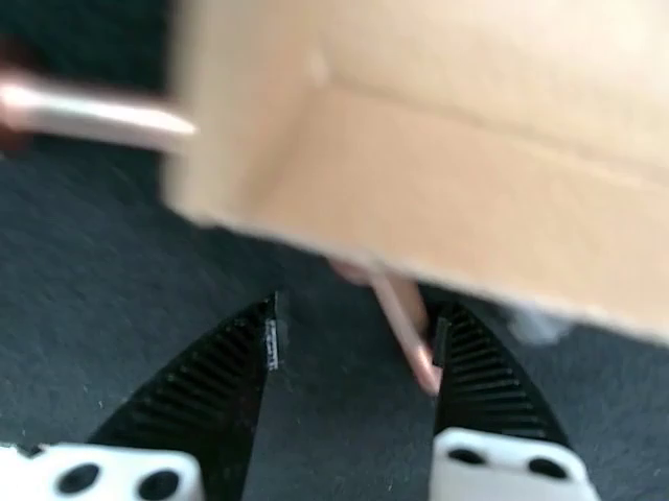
How far from the point at <295, 128> is the bolt at <404, 319>? I need it in cm. No need to be exact.
It comes to 6 cm.
Estimate depth: the bolt at <404, 319>. I need it in cm. No need to be exact.
The depth is 12 cm.
Of the two, the point at <488, 78> and the point at <556, 342>, which is closest to the camera?
The point at <488, 78> is in front.
Judging from the image, how far is the point at <359, 105> from the point at <67, 413>? I need it in cm. No need to be exact.
Around 18 cm, point to point.
Can you see whether the point at <67, 413> or the point at <484, 118> is farther from the camera?
I'd go with the point at <67, 413>.
Please tell me the depth of the point at <295, 128> as seen from the camera. I need it in cm. No need to be exact.
The camera is 8 cm from the point at <295, 128>.
How far away from the viewer does the point at <359, 105> sit? I need it in cm. No need to be exact.
It's about 8 cm away.
